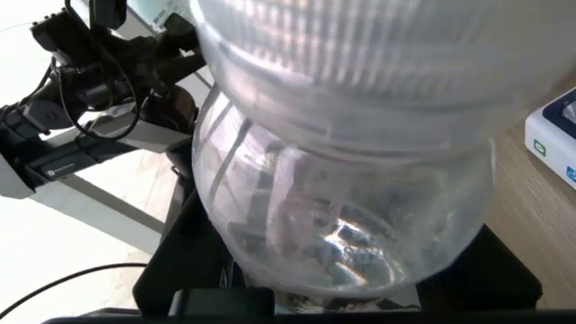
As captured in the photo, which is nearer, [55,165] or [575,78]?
[575,78]

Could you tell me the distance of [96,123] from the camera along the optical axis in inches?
16.81

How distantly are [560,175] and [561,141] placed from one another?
4.2cm

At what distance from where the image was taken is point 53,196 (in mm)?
1542

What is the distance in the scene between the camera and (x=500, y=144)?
0.39 m

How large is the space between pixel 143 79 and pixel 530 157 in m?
0.49

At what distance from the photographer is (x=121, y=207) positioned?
169.8 centimetres

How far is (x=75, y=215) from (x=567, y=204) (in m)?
2.00

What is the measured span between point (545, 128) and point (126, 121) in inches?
20.07

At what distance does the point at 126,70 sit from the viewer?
37.5 cm

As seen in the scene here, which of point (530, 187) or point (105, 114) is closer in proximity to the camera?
point (530, 187)

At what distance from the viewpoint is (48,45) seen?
1.131 ft

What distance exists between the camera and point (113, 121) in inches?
16.48

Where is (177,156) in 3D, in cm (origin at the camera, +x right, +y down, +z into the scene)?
(-17.3, -0.9, 46.6)

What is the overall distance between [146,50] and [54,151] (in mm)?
237

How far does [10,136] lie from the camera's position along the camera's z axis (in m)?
0.43

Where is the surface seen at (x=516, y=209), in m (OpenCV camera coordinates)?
(0.258, 0.054, 0.335)

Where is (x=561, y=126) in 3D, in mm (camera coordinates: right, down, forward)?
(280, -36, 302)

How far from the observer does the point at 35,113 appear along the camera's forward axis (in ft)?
1.32

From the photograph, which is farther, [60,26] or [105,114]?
[105,114]

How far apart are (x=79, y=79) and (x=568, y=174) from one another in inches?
22.86
